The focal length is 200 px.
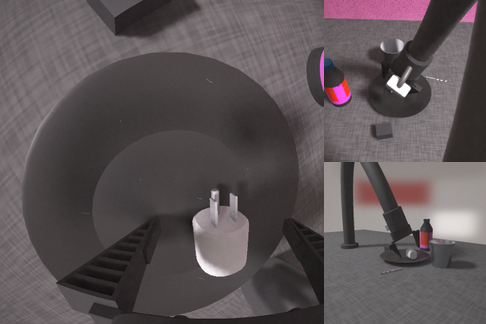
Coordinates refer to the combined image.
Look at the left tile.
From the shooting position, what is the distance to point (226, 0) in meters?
0.099

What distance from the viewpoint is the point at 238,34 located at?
0.107 metres

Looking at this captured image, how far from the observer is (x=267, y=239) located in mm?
138

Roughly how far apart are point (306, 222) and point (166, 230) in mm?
159

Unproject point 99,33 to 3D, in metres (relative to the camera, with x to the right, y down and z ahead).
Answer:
(-0.040, -0.071, 0.093)

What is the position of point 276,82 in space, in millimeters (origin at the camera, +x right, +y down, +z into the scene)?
(82, -61, 120)

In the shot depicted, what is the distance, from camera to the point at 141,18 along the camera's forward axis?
3.69 inches

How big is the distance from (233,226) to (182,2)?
0.140m

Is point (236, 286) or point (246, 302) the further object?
point (246, 302)

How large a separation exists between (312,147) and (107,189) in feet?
0.572

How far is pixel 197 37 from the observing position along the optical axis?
10.4 centimetres

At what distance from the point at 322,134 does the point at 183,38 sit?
15.4cm

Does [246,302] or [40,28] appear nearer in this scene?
[40,28]

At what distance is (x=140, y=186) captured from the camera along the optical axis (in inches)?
4.55

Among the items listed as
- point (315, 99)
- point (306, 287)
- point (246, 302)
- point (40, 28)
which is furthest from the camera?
point (246, 302)

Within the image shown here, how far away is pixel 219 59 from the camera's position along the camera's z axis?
0.359 feet

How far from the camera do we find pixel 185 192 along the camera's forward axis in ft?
0.402
